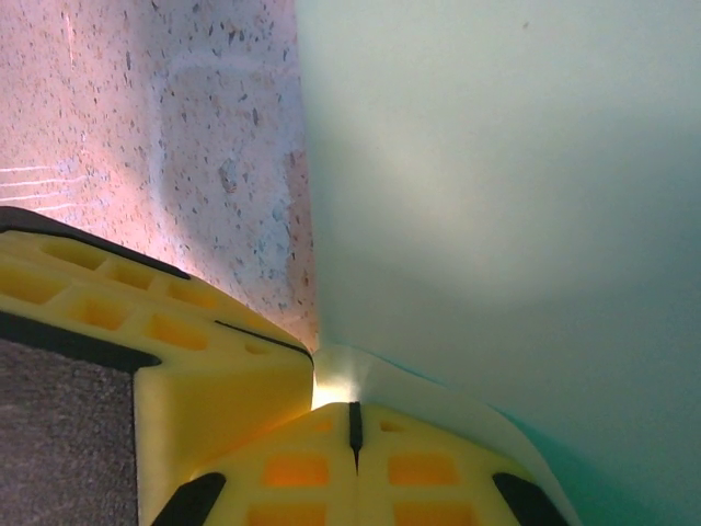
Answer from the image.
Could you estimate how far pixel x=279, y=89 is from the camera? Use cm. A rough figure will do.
9 centimeters.
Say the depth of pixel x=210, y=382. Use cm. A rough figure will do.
I'd say 6 centimeters.
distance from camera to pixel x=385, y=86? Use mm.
Its depth is about 70 millimeters.
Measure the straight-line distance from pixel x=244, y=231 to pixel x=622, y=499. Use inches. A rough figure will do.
roughly 4 inches
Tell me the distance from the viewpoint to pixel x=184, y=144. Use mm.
It's 123 millimeters away.
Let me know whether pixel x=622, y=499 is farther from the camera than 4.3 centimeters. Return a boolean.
True
